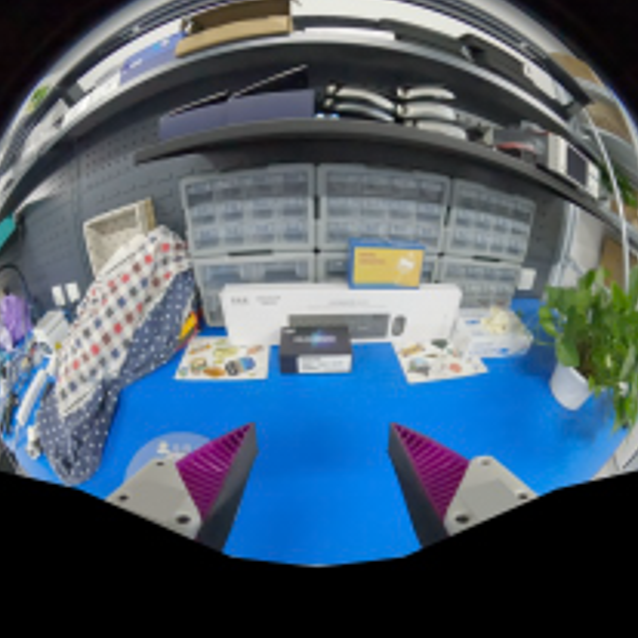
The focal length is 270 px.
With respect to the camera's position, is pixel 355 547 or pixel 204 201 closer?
pixel 355 547

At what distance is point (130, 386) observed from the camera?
48.2 cm

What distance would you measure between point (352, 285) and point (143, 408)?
49.8cm

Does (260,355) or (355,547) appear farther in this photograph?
(260,355)

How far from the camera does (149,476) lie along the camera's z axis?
7.8 cm

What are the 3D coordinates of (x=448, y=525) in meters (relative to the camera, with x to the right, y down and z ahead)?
(0.041, 0.064, 0.057)

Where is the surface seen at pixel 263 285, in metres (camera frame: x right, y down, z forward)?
(-0.119, -0.073, 0.569)

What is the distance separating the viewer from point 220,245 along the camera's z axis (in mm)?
548

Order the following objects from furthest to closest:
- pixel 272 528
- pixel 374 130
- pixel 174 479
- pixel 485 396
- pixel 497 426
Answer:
pixel 485 396 > pixel 497 426 > pixel 374 130 > pixel 272 528 > pixel 174 479

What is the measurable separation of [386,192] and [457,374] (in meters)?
0.41

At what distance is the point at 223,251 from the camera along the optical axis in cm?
55.6

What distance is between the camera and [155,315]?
20.37 inches

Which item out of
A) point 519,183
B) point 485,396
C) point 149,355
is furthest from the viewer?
point 519,183

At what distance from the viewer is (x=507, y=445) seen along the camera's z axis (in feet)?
1.17

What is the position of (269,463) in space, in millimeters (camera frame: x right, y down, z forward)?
(-76, 223, 368)

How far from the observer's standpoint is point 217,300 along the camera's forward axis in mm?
617

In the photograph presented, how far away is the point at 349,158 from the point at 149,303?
59.1 centimetres

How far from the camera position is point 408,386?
0.50 meters

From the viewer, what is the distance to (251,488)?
33.0 centimetres

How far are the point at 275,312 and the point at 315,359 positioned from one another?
0.13 m

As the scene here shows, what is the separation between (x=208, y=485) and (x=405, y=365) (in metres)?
0.52

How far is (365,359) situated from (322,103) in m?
0.52

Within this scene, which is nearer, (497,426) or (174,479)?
(174,479)
